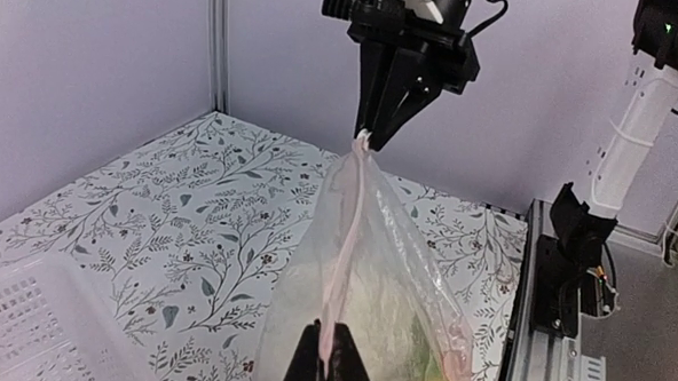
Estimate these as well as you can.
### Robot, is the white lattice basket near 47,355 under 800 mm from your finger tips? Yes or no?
Yes

